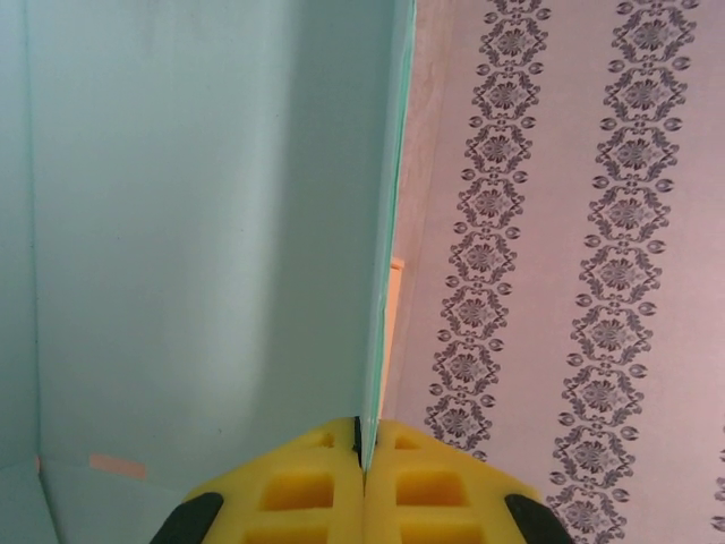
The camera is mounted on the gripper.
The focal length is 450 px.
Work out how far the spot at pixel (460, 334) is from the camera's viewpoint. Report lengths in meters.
0.48 meters
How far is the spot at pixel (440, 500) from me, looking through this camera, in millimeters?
71 millimeters
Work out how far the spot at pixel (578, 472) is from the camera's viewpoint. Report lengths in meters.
0.43 meters
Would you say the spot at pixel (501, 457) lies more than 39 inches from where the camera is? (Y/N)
N
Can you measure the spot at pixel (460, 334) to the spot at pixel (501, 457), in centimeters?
13 centimeters
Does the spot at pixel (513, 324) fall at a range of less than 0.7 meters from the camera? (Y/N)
Y
